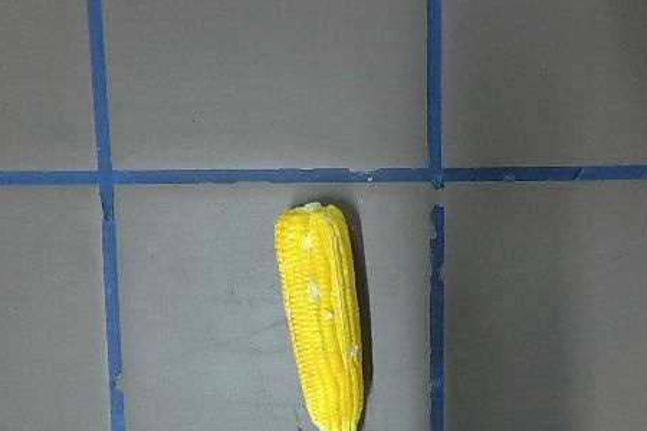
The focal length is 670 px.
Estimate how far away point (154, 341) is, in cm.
49.9
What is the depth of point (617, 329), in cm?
49.5
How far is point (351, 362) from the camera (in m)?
0.462
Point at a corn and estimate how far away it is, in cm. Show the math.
Location: (312, 233)
Endpoints: (292, 337), (360, 327)
Apparent span = sqrt((360 - 292)**2 + (337 - 327)**2) = 69 px
Actual span ~ 4.7 cm
Depth = focal length * actual span / apparent span = 670 * 4.7 / 69 = 45.6 cm
